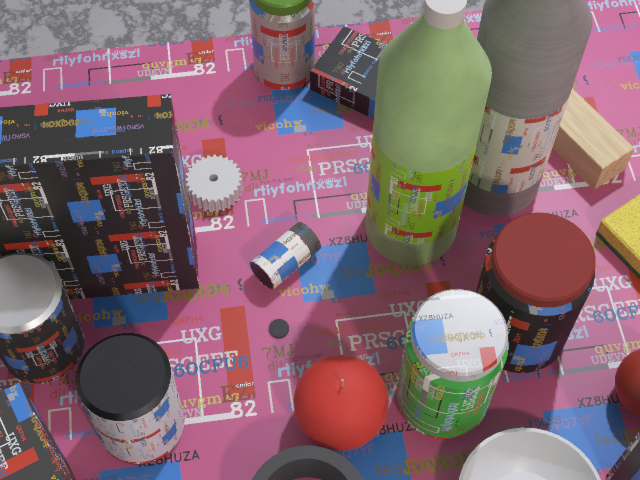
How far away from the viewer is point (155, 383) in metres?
0.83

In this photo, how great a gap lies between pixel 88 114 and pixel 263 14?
262 mm

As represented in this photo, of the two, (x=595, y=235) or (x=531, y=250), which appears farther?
(x=595, y=235)

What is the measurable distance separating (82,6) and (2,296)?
4.461 ft

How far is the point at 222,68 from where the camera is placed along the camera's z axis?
3.697 ft

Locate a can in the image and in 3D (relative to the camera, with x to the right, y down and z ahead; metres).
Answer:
(131, 397), at (-0.145, 0.121, 0.820)

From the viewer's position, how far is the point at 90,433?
92.1 cm

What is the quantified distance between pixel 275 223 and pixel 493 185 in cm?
21.0

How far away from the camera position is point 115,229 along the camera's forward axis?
2.918ft

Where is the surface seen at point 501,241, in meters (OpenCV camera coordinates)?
(0.146, 0.001, 0.860)

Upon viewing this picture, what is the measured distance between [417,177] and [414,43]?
13.2cm

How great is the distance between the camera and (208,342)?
96.5 centimetres

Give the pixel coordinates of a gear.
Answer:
(214, 183)

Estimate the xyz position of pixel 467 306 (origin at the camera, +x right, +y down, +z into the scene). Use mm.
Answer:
(115, 52, 833)

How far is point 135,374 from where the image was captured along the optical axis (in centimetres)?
83.0

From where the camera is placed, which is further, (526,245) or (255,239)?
(255,239)

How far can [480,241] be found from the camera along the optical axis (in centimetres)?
102.1

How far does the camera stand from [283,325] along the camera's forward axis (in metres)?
0.97

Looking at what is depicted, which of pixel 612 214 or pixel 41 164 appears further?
pixel 612 214
